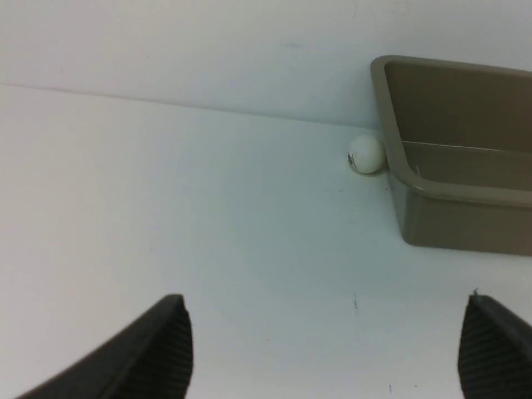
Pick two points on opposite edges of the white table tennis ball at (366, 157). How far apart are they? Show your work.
Actual span ≈ 4.2 cm
Edges: (366, 134), (366, 174)
Span in the image = 174 - 134 = 40 px
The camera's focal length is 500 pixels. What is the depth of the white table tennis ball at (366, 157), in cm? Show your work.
Depth = focal length * actual span / span in the image = 500 * 4.2 / 40 = 52.5 cm
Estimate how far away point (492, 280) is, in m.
0.44
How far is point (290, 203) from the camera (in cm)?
47.9
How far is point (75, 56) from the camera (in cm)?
53.5
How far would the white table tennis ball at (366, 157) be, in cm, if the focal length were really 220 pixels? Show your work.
Depth = focal length * actual span / span in the image = 220 * 4.2 / 40 = 23.1 cm
